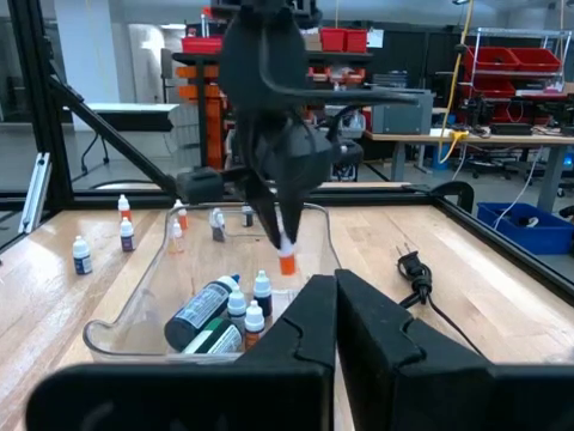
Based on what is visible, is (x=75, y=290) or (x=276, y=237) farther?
(x=75, y=290)

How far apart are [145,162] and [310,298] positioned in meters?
0.672

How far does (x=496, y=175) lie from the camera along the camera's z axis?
3749 mm

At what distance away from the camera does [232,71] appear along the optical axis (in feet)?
0.897

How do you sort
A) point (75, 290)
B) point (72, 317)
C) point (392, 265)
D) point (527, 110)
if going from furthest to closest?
point (527, 110) → point (392, 265) → point (75, 290) → point (72, 317)

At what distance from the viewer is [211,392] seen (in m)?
0.035

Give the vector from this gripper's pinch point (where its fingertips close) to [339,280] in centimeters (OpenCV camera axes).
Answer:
(0.0, -0.3, -1.3)

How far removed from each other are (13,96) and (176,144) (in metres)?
2.994

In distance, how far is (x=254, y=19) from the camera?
0.831 feet

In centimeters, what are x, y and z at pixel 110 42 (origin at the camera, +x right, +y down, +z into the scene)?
(-190.9, -187.2, 421.5)

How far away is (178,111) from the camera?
8.446 feet

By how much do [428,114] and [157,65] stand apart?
10.973ft

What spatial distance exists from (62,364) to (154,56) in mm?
4648

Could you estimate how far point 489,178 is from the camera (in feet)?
12.023

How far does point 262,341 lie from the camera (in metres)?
0.065

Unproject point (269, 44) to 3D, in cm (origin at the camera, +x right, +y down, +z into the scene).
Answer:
(-1.1, -11.4, 25.9)

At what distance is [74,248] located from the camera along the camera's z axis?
1.596 ft

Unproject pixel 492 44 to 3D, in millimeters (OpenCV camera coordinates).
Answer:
(2015, -1674, 3732)

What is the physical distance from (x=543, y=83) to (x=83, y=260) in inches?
164.62

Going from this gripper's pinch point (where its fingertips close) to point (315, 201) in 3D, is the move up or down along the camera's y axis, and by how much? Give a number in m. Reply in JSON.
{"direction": "up", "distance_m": 0.046}

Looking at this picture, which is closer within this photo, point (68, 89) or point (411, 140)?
point (68, 89)

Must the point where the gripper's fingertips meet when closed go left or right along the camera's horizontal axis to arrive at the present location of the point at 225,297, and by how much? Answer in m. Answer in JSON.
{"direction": "left", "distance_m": 0.072}

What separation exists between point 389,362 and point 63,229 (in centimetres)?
67.1

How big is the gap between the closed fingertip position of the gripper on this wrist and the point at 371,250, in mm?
465

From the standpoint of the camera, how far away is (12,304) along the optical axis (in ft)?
1.365

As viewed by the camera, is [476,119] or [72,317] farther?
[476,119]

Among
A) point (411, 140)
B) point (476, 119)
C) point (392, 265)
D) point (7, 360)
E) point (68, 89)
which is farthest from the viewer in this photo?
point (476, 119)
